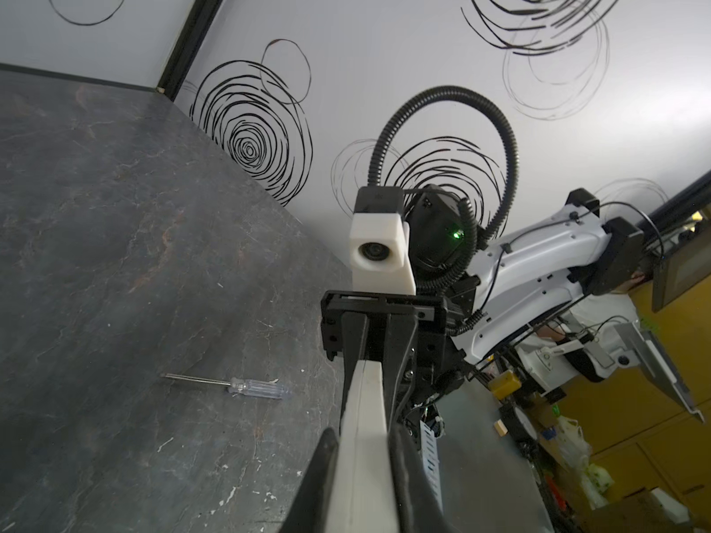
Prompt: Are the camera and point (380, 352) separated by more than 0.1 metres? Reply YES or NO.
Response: YES.

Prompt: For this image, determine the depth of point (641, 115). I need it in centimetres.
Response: 60.4 centimetres.

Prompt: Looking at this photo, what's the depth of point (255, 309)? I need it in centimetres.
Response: 44.6 centimetres.

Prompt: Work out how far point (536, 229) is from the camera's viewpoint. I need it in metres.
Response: 0.364 metres.

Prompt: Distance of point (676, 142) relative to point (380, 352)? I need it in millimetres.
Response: 820 millimetres.

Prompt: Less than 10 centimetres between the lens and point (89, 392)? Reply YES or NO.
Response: NO.

